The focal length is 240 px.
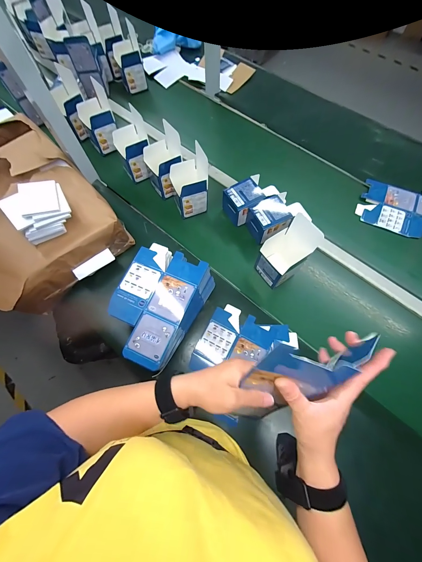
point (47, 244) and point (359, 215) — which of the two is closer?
point (47, 244)

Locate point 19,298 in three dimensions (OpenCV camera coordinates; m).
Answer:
(-0.417, 0.037, 0.514)

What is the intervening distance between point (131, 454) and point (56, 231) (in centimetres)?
51.3

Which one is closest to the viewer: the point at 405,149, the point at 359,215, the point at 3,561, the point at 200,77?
the point at 3,561

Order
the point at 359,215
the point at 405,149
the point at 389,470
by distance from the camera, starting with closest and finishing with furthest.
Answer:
the point at 389,470, the point at 359,215, the point at 405,149

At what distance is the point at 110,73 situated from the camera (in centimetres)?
88.3

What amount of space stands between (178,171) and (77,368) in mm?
1118

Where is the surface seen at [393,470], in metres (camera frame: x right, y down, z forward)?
(0.372, 0.386, 0.480)

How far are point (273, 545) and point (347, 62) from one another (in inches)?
111.71

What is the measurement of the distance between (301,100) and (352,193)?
37.9 centimetres

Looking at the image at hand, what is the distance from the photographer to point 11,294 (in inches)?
19.73

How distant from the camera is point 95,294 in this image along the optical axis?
65.1 cm

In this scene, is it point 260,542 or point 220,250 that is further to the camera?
point 220,250

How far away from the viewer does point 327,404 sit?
259 mm

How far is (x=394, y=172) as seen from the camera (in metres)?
0.780

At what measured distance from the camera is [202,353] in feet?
1.849

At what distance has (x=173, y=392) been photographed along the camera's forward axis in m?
0.291

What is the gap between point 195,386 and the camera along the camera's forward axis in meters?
0.286

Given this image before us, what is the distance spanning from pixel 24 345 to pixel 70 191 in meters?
0.995

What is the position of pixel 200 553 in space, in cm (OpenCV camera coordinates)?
(-0.8, 18.9, 16.4)

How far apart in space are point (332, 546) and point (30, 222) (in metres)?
0.722

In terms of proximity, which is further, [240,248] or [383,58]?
[383,58]

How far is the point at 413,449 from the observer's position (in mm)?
488
